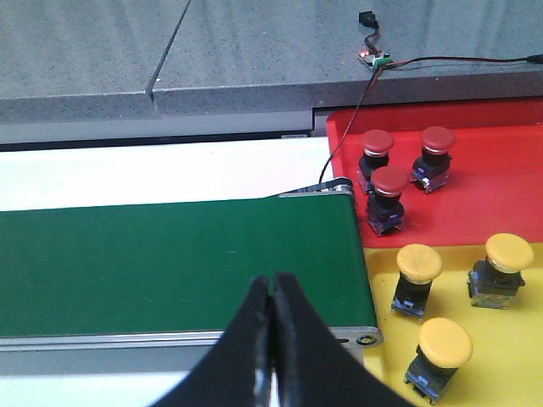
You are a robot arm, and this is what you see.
Query: Camera-to-surface at (527, 252) range?
Result: 36.0 cm
Query: Determine the additional camera distance of the surface at (334, 20) over the surface at (375, 189).
Result: 24.6 cm
Query: Tell me the distance from the camera to the surface at (254, 214).
Result: 42.5 cm
Query: In three-dimensional space, how far apart are the surface at (349, 132) and the surface at (334, 20)?
Result: 20.8 cm
Query: Given 80 cm, is the surface at (337, 192) nearer the camera than that?
Result: Yes
Query: Work out how far the surface at (521, 41) is from the camera's viewpoint.
Result: 58.9 cm
